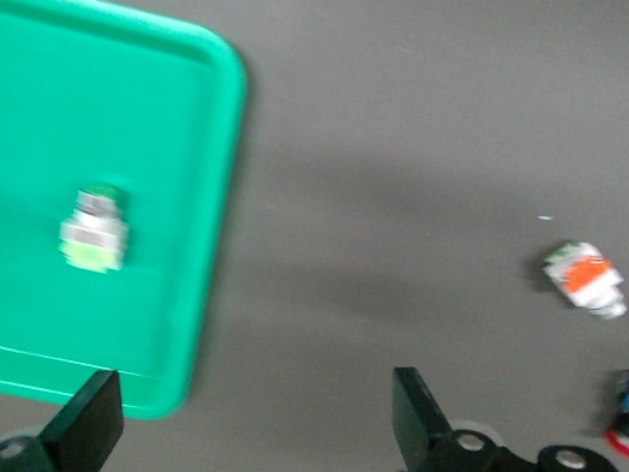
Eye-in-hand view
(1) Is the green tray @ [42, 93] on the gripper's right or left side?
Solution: Left
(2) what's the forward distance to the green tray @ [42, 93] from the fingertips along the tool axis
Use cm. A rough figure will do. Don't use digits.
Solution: Nineteen centimetres
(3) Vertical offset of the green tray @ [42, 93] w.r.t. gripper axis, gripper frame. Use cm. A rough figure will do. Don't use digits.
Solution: Up by fourteen centimetres
